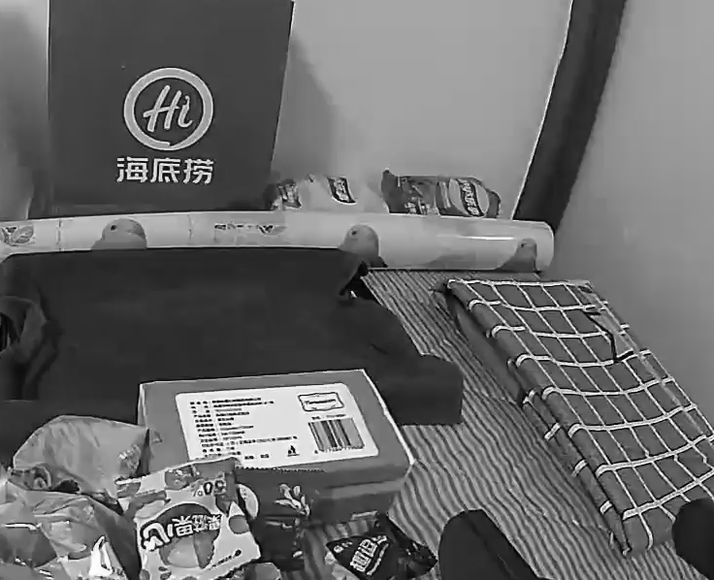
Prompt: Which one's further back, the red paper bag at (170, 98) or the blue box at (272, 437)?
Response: The red paper bag

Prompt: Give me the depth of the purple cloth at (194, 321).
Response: 50 centimeters

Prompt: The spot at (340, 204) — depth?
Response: 70 centimeters

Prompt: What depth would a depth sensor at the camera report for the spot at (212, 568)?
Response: 26 centimeters

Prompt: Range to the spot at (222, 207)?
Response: 61 centimeters

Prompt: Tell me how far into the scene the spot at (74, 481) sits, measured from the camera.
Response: 28 centimeters

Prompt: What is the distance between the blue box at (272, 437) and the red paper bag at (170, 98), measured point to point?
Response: 35 centimeters

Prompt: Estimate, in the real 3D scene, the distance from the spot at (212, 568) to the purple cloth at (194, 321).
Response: 28 centimeters

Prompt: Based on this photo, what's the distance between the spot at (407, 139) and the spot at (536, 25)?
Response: 26 centimeters

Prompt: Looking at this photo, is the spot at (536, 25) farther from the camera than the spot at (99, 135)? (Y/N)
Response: Y

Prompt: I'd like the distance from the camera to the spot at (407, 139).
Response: 80 centimeters

